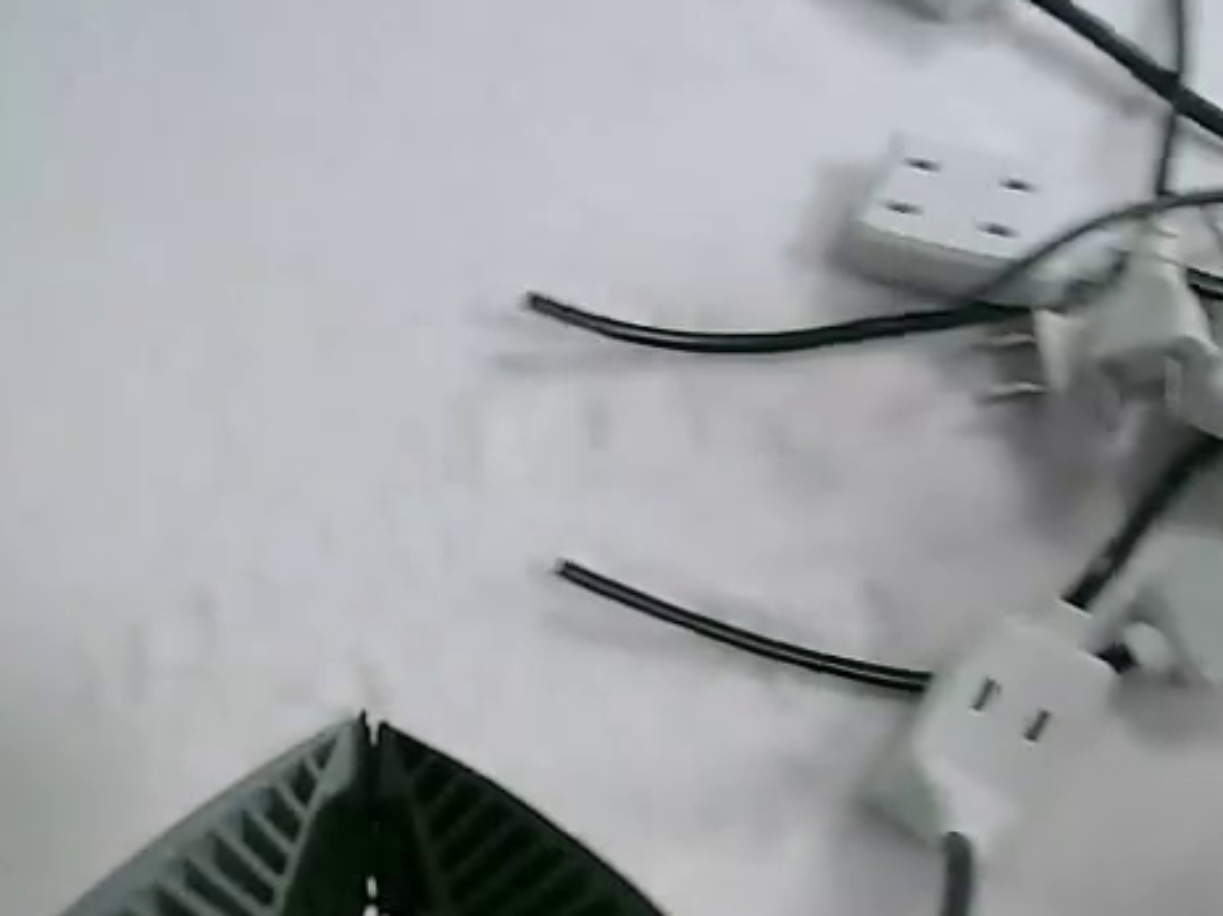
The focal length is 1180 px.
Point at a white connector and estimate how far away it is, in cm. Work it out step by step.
Pixel: (1024, 696)
Edges: (909, 830), (1088, 616)
Size in the image = √((1088 − 909)² + (830 − 616)²) = 279 px
Physical size ≈ 6.0 cm
Distance from the camera = focal length × physical size ÷ size in the image = 1180 × 6.0 ÷ 279 = 25.4 cm
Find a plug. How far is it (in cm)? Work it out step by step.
Pixel: (948, 214)
Edges: (867, 197), (1031, 244)
Size in the image = √((1031 − 867)² + (244 − 197)²) = 171 px
Physical size ≈ 3.8 cm
Distance from the camera = focal length × physical size ÷ size in the image = 1180 × 3.8 ÷ 171 = 26.2 cm
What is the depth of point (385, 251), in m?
0.327
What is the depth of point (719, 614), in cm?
28.3
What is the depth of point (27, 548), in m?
0.326
